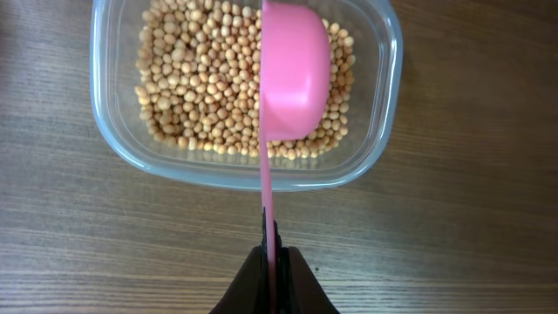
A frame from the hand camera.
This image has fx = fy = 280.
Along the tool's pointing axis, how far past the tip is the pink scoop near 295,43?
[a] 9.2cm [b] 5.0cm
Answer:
b
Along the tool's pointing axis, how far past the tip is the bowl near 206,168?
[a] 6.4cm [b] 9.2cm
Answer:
a
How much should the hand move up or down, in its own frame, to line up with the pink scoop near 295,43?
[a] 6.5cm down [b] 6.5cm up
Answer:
b
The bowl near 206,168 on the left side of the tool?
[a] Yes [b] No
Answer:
a
